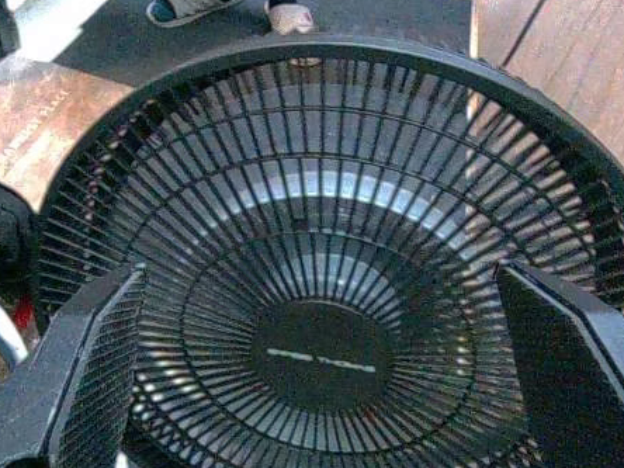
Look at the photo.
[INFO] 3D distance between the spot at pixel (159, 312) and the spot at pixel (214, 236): 0.065 m
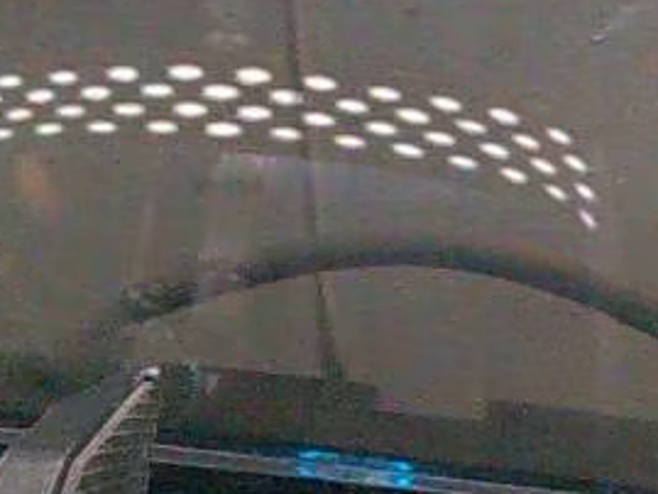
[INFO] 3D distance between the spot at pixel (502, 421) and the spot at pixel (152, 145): 0.167 m
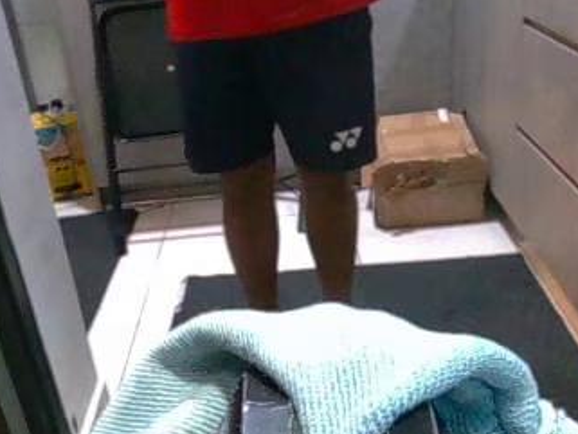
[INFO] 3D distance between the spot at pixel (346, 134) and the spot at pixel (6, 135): 0.528 m
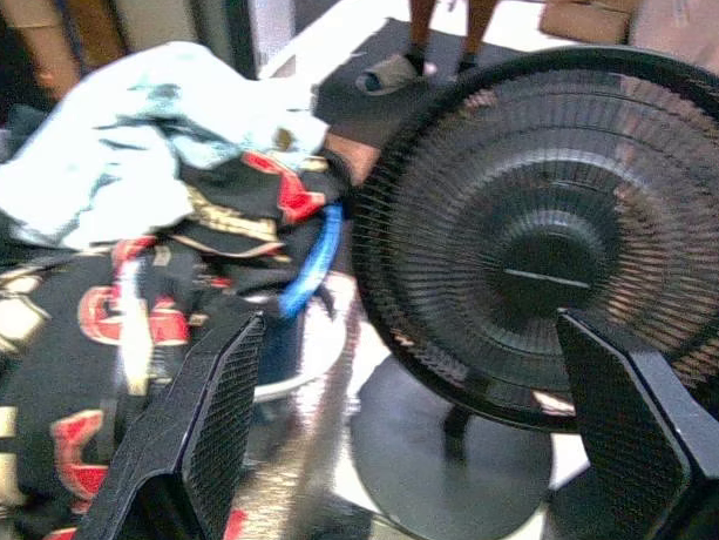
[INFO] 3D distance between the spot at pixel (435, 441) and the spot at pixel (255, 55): 0.935 m
